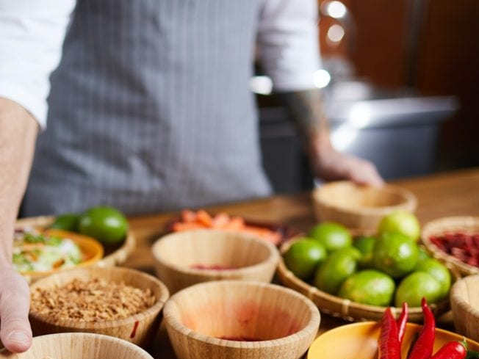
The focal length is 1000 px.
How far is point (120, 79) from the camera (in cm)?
137.2
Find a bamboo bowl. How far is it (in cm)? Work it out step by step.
Position in the image: (240, 321)
Endpoints: (167, 331), (315, 334)
Size in pixels = sqrt((315 - 167)**2 + (334 - 331)**2) = 148 px
True size ~ 13.5 cm
Distance = focal length * true size / size in pixels = 1000 * 13.5 / 148 = 91.2 cm
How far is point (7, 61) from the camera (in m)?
1.071
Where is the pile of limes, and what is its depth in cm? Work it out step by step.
Position in the image: (370, 263)
Endpoints: (284, 252), (450, 274)
Size in pixels = sqrt((450 - 284)**2 + (274 - 252)**2) = 167 px
True size ~ 17.2 cm
Distance = focal length * true size / size in pixels = 1000 * 17.2 / 167 = 103.0 cm
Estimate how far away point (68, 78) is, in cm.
138.7
